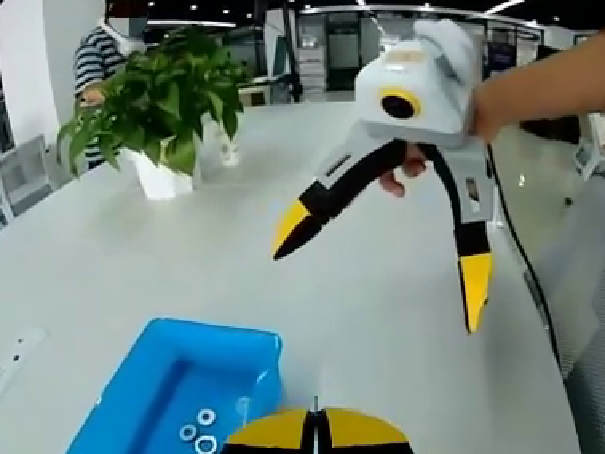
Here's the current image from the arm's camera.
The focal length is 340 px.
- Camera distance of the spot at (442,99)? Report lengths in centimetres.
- About 18.2 cm.
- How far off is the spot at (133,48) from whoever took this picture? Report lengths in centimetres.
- Depth: 119.9 cm.
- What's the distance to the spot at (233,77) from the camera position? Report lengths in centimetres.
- Looks like 57.9 cm.
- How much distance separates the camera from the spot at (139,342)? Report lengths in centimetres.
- It's roughly 24.3 cm from the lens.
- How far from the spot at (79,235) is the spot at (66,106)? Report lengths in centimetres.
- 264.4 cm or so.
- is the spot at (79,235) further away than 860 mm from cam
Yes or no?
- no
